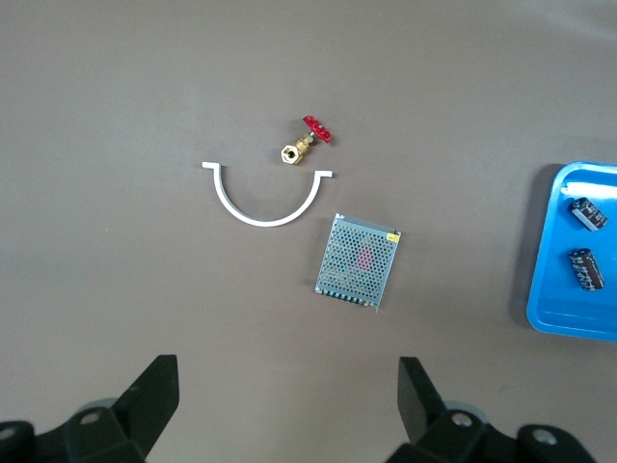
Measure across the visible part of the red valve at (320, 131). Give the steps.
True span ≈ 4.8 cm
Endpoints: (305, 116), (329, 140)
Span in the image = √((329 - 305)² + (140 - 116)²) = 34 px
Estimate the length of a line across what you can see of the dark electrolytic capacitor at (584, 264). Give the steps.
True span ≈ 6.5 cm
Endpoints: (578, 249), (594, 289)
Span in the image = √((594 - 578)² + (289 - 249)²) = 43 px
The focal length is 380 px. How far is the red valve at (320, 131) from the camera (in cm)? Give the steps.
Distance from the camera = focal length · true span / span in the image = 380 · 4.8 / 34 = 53.6 cm
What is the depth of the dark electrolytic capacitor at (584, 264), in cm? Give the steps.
Distance from the camera = focal length · true span / span in the image = 380 · 6.5 / 43 = 57.4 cm
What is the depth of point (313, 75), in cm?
56.6
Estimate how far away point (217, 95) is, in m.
0.574
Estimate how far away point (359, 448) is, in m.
0.640
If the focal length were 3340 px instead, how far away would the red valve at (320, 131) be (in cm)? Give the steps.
Distance from the camera = focal length · true span / span in the image = 3340 · 4.8 / 34 = 471.5 cm
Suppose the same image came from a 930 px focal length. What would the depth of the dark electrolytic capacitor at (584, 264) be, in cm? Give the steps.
Distance from the camera = focal length · true span / span in the image = 930 · 6.5 / 43 = 140.6 cm
